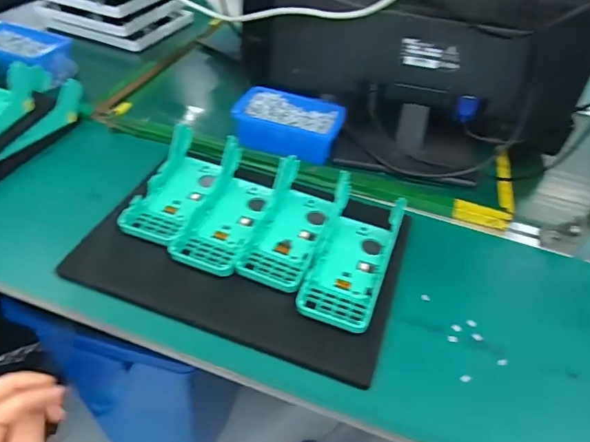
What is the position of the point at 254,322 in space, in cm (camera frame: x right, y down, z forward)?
(-4.4, 11.1, 48.1)

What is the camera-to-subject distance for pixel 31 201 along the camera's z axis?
0.543 metres

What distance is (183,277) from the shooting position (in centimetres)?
49.6

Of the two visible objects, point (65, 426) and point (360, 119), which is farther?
point (65, 426)

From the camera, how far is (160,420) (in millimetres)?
1018

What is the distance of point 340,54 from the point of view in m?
0.617

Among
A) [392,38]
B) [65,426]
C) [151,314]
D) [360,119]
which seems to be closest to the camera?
[151,314]

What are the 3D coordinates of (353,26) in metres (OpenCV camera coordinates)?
(0.079, -0.260, 0.590)

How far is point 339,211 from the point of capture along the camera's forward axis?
535 mm

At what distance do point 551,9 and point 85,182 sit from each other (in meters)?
0.617

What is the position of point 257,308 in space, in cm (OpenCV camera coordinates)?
(-4.1, 9.5, 48.1)

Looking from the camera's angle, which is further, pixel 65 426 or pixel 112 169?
pixel 65 426

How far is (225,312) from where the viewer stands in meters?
0.490

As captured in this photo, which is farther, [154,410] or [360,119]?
[154,410]

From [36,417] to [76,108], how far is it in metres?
0.482

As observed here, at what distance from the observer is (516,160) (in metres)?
0.759

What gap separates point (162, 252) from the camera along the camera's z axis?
49.3 centimetres

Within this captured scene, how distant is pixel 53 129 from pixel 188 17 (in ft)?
1.491

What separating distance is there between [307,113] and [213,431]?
0.763m

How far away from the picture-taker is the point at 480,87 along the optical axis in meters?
0.600

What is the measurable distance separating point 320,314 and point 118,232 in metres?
0.245

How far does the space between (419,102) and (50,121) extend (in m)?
0.521

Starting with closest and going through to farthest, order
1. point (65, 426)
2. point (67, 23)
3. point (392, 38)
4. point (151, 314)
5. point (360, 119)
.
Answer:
point (151, 314)
point (392, 38)
point (360, 119)
point (67, 23)
point (65, 426)
